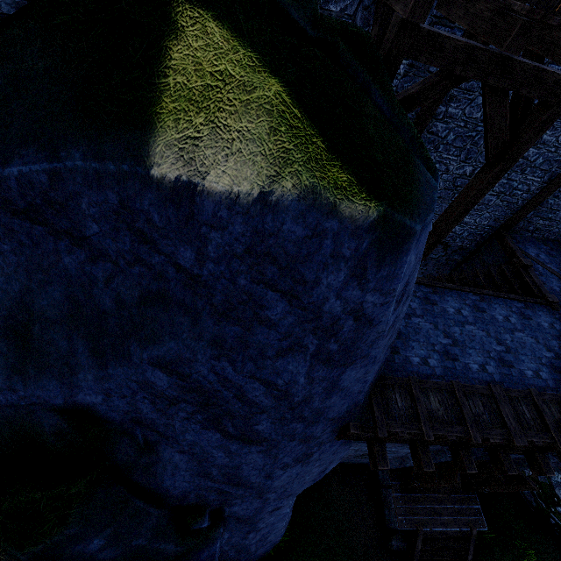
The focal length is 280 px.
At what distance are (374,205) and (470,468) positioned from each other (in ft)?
20.9

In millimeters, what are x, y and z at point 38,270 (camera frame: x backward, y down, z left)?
(-3053, -110, 2638)

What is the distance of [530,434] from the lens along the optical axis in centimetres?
564

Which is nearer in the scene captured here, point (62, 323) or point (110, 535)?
point (62, 323)

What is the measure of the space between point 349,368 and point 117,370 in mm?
3139

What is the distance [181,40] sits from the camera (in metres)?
2.59

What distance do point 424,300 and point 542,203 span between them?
635 cm

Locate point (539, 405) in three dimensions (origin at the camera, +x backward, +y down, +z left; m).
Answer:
(-6.05, 2.70, -5.59)

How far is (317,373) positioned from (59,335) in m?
3.24

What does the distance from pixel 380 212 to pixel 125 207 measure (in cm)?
249

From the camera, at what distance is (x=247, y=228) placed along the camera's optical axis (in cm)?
267

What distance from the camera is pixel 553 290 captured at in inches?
349

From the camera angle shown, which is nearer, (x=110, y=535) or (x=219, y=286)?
(x=219, y=286)

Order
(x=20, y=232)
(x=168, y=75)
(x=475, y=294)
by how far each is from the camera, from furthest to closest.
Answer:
(x=475, y=294)
(x=20, y=232)
(x=168, y=75)

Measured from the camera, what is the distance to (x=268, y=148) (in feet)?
8.29

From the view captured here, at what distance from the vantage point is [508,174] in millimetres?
8672

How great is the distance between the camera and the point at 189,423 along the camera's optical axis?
4.01 metres

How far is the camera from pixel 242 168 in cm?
252

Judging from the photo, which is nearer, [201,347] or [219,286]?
[219,286]

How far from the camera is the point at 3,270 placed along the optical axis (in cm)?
300

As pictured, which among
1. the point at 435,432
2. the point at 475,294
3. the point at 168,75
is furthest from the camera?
the point at 475,294

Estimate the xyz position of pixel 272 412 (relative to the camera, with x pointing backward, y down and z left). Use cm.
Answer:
(-403, 189, 12)

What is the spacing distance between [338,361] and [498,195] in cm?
920
